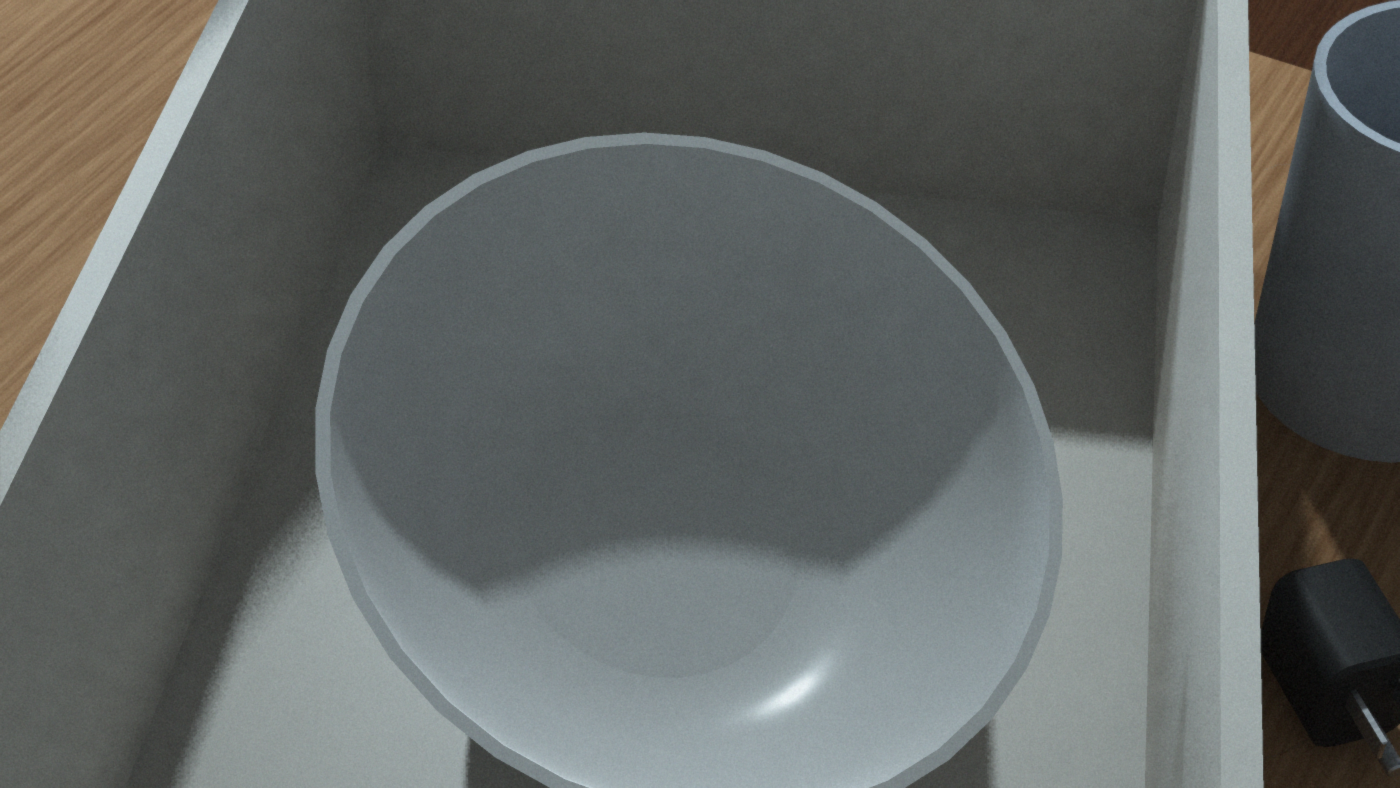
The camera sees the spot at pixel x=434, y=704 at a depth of 447 mm.
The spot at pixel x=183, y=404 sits 577 mm from the camera.
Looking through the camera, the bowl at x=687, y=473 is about 532 mm away.
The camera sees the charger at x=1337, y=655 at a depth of 555 mm.
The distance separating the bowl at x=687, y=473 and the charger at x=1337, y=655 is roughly 163 mm.
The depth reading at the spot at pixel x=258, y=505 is 629 mm.
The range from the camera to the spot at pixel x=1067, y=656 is 592 mm.
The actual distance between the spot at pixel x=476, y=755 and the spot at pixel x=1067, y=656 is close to 152 mm.
